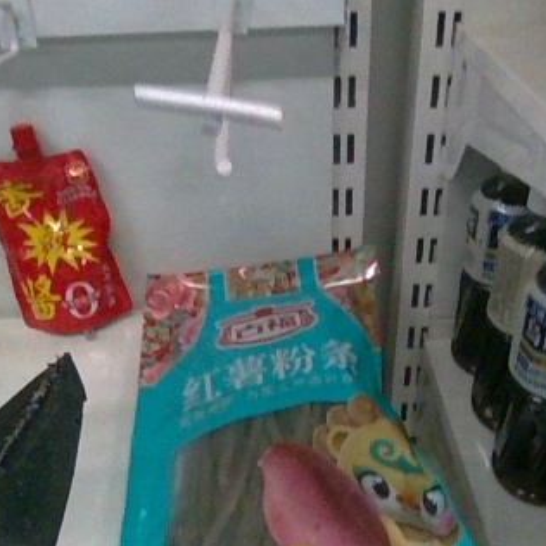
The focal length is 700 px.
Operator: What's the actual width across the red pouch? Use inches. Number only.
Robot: 3.5
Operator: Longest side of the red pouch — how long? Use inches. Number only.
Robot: 7.1
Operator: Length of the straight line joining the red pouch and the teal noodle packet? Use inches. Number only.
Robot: 11.3
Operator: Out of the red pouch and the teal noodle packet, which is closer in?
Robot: teal noodle packet
